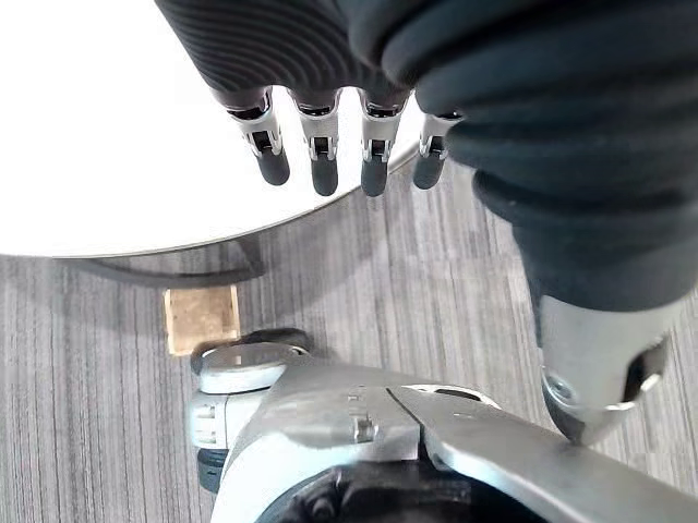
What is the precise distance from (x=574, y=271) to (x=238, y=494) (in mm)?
198

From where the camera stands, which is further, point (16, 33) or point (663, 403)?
point (663, 403)

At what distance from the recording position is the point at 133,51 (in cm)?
23.5

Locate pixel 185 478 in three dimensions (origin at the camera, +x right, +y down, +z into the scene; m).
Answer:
(-0.279, 0.335, 0.534)

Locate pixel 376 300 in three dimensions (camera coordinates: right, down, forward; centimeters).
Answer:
(3.6, 5.6, 64.5)

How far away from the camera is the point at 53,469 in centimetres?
49.4

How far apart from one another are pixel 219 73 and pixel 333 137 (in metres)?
0.082

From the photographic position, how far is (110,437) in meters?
0.515

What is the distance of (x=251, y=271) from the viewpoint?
22.83 inches

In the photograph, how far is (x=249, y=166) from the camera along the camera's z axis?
24.0 centimetres

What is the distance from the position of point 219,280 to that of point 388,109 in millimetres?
507

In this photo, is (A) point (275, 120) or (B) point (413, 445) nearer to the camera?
(A) point (275, 120)

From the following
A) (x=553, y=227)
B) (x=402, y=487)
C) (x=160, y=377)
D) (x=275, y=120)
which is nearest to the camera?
(x=553, y=227)

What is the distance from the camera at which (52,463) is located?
1.622 feet

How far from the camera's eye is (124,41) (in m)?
0.234

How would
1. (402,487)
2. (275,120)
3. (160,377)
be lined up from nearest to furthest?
(275,120) → (402,487) → (160,377)

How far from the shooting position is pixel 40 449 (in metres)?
0.492

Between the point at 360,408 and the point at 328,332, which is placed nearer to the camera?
the point at 360,408

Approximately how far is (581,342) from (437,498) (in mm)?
106

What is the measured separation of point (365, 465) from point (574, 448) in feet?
0.322

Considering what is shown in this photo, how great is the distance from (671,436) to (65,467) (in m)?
1.174

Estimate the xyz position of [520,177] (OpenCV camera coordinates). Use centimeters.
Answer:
(3.1, -1.8, 6.4)

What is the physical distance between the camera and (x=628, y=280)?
0.073m
